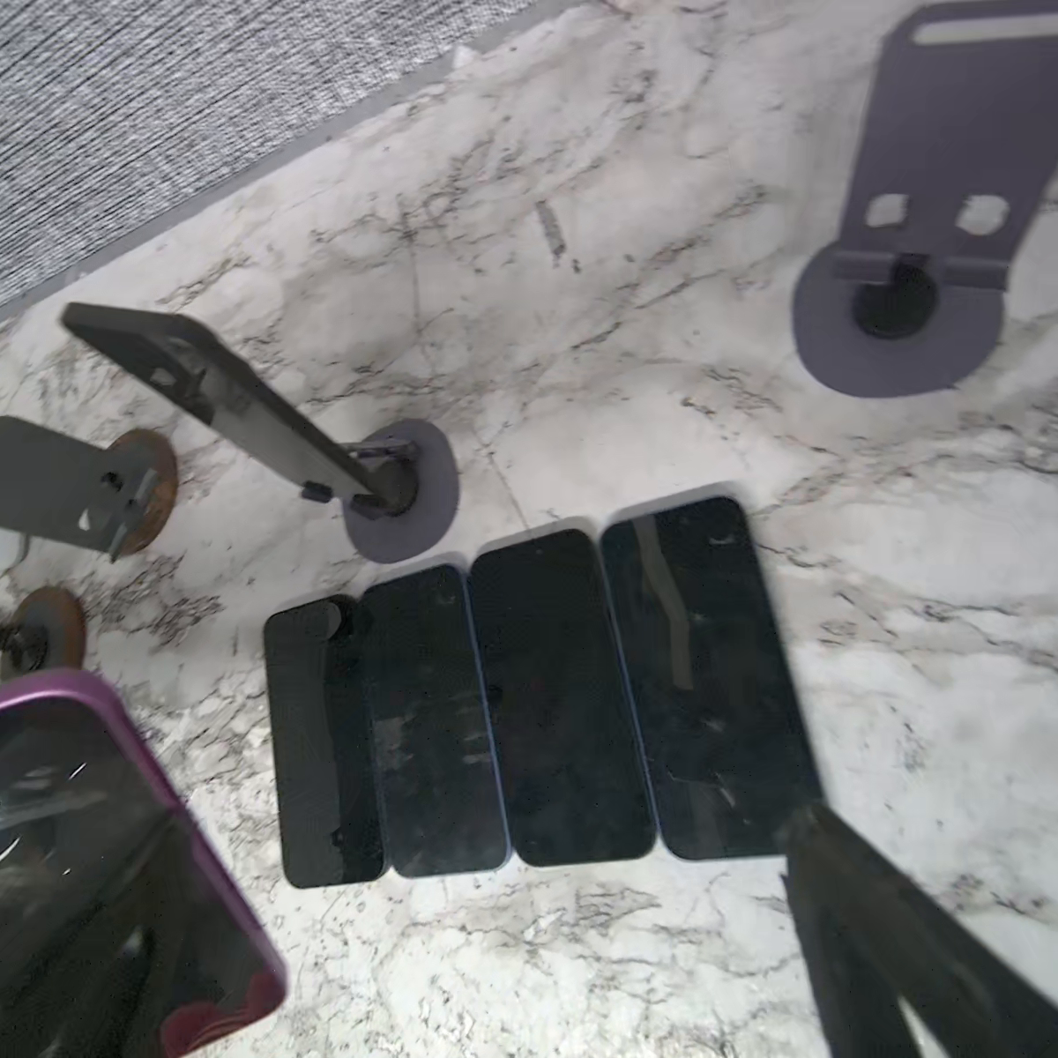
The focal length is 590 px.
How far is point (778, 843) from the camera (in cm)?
24.6
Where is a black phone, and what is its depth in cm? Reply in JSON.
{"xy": [576, 795], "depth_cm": 28.2}
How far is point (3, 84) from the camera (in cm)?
44.3
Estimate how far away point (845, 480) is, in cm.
27.0
